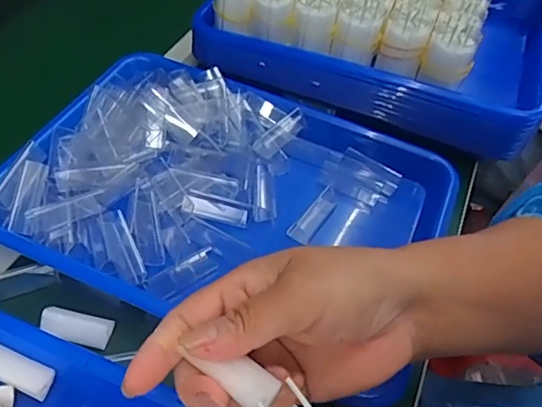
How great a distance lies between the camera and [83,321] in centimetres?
34.1

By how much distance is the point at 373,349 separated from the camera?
0.242 metres

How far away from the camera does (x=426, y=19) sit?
47.1 cm

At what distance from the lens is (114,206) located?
1.316ft

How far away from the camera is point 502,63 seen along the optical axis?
62.5 cm

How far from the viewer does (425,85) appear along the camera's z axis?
46.0 cm

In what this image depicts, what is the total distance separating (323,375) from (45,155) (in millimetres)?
282

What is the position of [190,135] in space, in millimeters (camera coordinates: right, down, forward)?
(-69, -58, 442)

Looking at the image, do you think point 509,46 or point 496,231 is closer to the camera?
point 496,231

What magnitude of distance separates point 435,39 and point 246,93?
0.557 feet

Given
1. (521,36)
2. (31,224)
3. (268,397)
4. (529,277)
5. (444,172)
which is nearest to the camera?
(268,397)

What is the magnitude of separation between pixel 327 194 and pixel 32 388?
0.875ft

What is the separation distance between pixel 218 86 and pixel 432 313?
306mm

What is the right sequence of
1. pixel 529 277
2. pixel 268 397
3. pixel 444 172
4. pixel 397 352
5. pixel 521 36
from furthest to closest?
pixel 521 36, pixel 444 172, pixel 529 277, pixel 397 352, pixel 268 397

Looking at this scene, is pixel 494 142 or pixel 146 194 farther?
pixel 494 142

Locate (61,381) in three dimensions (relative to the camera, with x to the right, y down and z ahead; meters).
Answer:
(-0.130, 0.110, 0.312)

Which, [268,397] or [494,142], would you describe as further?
[494,142]

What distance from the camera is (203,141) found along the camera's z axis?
443mm

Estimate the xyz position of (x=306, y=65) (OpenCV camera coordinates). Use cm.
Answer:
(3.2, -12.6, 48.6)

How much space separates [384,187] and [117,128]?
0.234 metres

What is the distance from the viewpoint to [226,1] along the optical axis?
1.607 ft

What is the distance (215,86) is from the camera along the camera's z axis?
48.2 centimetres

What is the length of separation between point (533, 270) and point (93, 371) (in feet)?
0.842
